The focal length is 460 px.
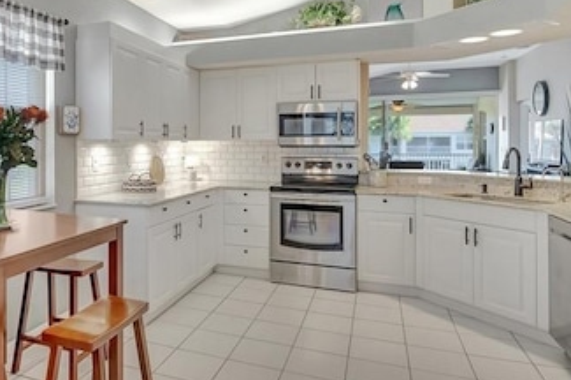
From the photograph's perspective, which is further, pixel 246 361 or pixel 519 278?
pixel 519 278

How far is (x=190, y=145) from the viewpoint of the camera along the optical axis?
17.5ft

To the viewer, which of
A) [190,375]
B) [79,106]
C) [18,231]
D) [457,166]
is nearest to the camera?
[18,231]

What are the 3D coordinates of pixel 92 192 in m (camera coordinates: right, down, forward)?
(-1.59, 0.03, 3.53)

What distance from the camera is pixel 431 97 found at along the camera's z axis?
987 centimetres

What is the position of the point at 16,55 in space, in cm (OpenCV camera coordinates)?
(-171, -85, 256)

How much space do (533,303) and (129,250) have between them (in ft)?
9.14

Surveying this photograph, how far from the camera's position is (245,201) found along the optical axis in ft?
15.5

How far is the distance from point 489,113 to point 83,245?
31.7ft

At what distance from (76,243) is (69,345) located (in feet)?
1.54

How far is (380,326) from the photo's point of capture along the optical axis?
148 inches

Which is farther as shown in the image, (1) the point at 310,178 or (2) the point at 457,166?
(2) the point at 457,166

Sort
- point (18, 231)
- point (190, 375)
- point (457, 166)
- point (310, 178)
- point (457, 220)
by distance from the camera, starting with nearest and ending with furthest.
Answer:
point (18, 231)
point (190, 375)
point (457, 220)
point (310, 178)
point (457, 166)

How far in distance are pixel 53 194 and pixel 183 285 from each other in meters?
1.42

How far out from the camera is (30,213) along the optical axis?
243cm

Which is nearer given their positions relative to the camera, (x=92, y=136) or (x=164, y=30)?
(x=92, y=136)

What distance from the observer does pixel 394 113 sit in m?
9.46

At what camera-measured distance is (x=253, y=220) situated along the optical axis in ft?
15.5

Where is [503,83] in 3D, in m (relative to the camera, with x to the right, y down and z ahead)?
(3.74, -1.98, 9.29)

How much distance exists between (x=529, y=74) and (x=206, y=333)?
7096mm

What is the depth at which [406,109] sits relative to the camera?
10.4 m

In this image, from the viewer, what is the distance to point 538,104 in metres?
7.68

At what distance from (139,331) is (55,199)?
1528 mm
